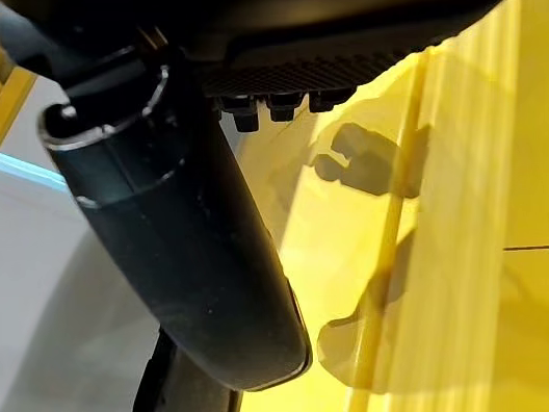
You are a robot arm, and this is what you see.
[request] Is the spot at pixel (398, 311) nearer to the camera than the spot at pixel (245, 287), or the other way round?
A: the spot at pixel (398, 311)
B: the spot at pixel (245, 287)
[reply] B
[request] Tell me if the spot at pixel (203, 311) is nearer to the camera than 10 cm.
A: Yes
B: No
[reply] A
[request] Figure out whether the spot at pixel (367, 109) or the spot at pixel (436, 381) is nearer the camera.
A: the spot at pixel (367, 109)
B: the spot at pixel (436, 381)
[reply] B
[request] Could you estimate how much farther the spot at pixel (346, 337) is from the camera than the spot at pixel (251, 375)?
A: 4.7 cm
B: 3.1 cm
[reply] B
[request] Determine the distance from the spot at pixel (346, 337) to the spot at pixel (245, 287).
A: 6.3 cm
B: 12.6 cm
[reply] A
